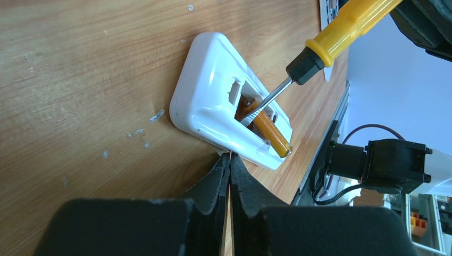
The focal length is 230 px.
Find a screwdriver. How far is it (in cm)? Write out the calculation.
Location: (360, 14)
Endpoints: (305, 44), (325, 66)
Apparent span = sqrt((325 - 305)^2 + (66 - 44)^2) = 30 px
True span ≈ 1.5 cm
Depth = focal length * true span / apparent span = 230 * 1.5 / 30 = 11.5 cm
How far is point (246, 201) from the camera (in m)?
0.07
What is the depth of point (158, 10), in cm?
9.4
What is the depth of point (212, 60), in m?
0.11
